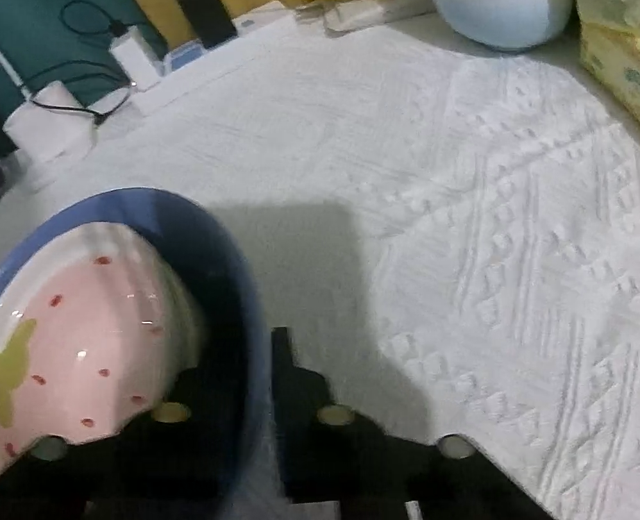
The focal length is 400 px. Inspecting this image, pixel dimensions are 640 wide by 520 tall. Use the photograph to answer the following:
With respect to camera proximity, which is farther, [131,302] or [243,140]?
[243,140]

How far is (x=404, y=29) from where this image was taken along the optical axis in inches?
11.92

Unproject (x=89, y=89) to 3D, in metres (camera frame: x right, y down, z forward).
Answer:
(-0.274, -0.208, 0.387)

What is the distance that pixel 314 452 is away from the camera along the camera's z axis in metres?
0.075

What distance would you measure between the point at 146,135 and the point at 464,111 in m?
0.276

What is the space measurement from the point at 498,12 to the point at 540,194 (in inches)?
4.90

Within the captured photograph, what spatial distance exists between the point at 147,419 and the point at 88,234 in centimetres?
9.9

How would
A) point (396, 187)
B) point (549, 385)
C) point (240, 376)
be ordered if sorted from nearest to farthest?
point (240, 376) < point (549, 385) < point (396, 187)

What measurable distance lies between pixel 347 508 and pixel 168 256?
12.2 centimetres

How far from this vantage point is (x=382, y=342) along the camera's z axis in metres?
0.173

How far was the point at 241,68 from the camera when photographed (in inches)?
13.62

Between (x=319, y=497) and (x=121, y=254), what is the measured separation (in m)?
0.117

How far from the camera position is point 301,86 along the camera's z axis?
0.979 ft

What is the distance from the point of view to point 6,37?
11.11 inches

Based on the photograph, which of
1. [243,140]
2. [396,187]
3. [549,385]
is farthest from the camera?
[243,140]

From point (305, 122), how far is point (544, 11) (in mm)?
192

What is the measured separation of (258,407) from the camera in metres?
0.094

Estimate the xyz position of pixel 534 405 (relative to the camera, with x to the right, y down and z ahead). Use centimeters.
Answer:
(9.0, 5.9, 13.7)

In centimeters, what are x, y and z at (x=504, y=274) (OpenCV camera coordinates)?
(8.6, 0.8, 17.0)

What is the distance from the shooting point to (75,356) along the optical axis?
155 mm

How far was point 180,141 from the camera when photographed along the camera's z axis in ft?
1.012

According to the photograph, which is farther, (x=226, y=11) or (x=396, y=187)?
(x=226, y=11)

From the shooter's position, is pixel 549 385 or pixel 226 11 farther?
pixel 226 11
